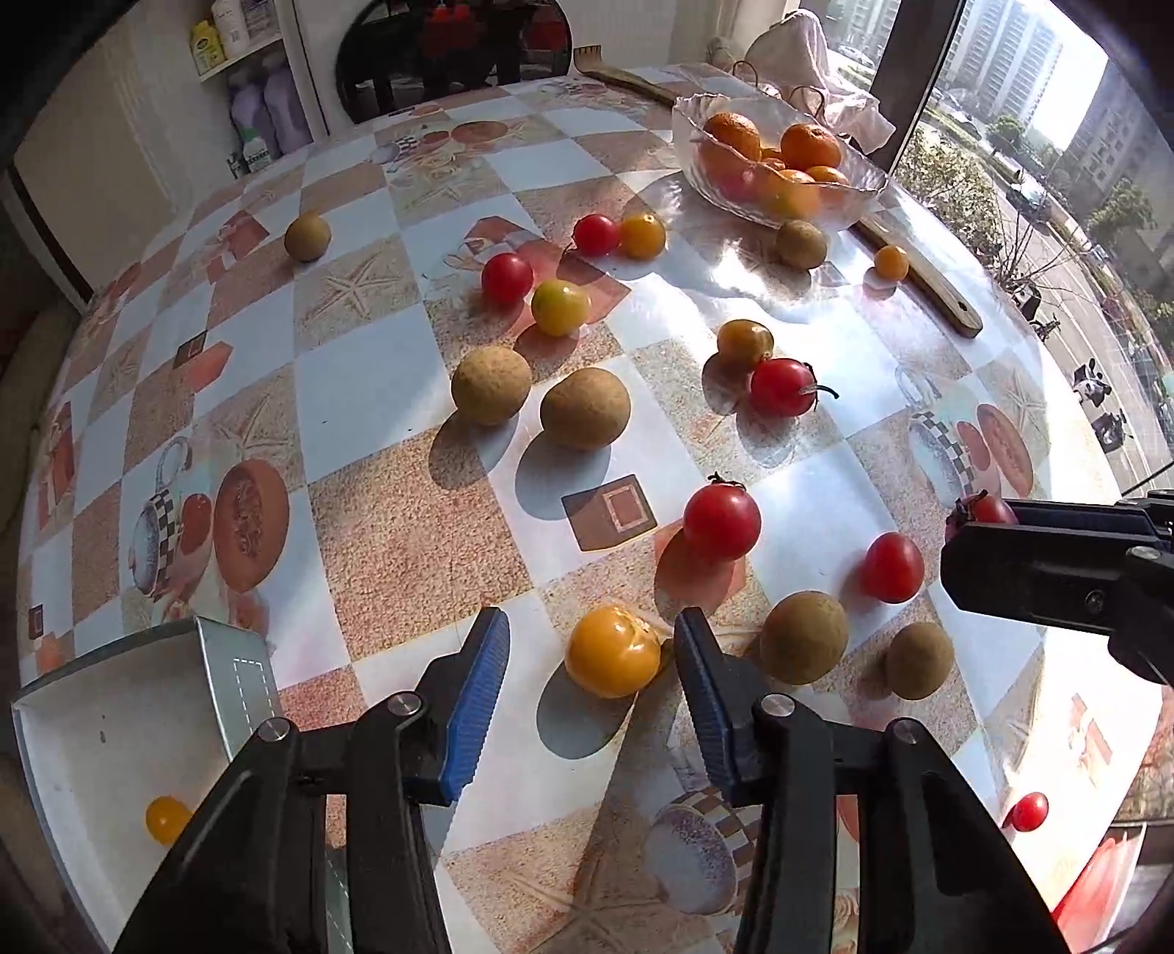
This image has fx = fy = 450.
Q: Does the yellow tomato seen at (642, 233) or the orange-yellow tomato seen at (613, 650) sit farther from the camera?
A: The yellow tomato
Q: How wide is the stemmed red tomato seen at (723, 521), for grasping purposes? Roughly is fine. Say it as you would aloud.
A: Two centimetres
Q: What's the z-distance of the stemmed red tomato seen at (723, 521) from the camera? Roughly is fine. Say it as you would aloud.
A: Twelve centimetres
